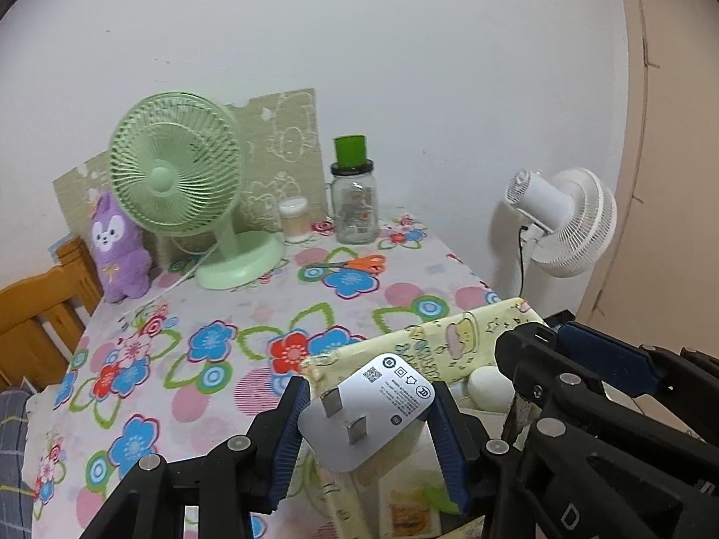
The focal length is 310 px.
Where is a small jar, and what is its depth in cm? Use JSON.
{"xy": [294, 219], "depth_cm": 53.9}
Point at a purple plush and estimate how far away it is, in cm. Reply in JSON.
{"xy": [115, 249], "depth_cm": 42.2}
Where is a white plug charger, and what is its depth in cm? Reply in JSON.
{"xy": [365, 416], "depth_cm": 9.3}
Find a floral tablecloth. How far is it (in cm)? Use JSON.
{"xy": [200, 357], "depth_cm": 35.4}
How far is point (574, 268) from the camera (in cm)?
58.5
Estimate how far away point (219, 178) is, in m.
0.336
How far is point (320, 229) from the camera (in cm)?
59.9
